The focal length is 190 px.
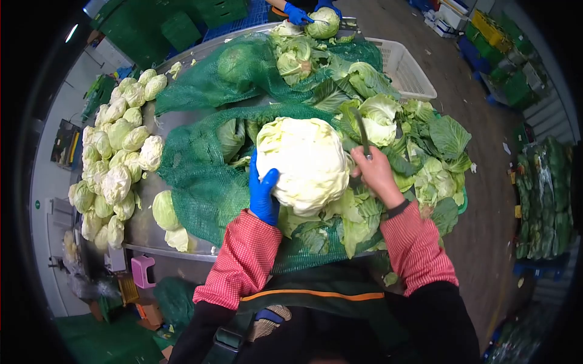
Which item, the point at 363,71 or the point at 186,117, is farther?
the point at 186,117

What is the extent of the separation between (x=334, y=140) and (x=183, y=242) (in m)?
0.588

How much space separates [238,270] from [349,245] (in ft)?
0.873

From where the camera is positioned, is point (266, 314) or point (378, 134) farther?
point (378, 134)

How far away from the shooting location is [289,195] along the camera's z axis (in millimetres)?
318

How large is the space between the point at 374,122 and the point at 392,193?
272 mm

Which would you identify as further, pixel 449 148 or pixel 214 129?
pixel 449 148

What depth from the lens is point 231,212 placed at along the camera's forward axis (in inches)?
17.28

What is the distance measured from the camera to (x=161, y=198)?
0.494 m

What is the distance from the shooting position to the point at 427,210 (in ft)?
1.902

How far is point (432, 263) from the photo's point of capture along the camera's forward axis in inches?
10.15

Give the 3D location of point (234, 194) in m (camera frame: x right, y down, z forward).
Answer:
(-0.176, 0.014, 0.454)

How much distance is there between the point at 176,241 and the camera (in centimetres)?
54.2

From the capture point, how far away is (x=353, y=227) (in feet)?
1.505

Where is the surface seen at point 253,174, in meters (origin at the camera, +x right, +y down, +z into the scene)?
(-0.094, -0.028, 0.342)

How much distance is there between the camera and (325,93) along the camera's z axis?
548 millimetres

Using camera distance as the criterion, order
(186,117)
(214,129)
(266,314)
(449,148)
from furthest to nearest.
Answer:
(186,117) → (449,148) → (214,129) → (266,314)

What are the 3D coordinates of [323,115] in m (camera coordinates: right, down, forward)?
(0.060, -0.219, 0.523)

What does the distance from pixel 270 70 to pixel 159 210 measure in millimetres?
613

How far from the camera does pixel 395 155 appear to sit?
38.9cm

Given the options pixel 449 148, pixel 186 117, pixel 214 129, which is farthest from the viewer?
pixel 186 117

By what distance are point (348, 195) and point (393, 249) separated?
205 mm

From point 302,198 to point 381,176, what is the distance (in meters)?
0.170
